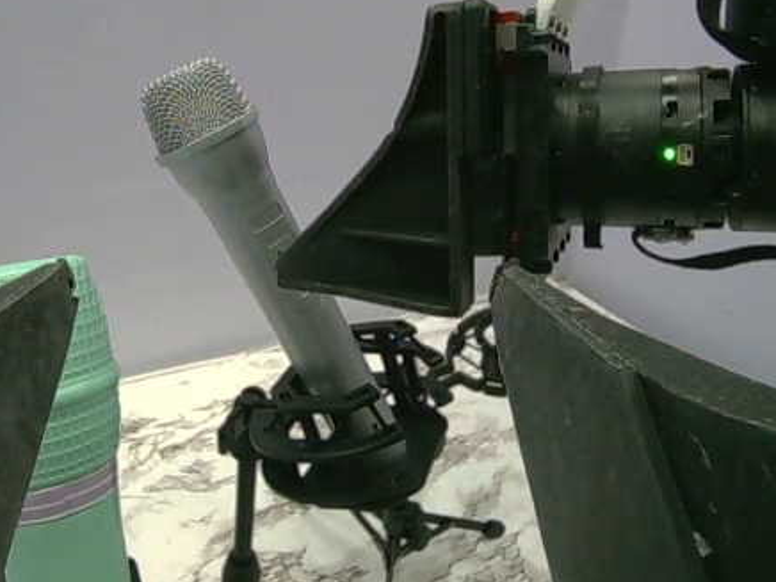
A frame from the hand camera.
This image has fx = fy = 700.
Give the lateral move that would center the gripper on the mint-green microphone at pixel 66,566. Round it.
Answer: 6 centimeters left
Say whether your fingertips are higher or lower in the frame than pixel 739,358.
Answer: higher
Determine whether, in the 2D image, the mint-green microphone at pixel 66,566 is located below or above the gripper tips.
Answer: below
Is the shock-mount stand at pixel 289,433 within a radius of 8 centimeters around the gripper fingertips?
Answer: no
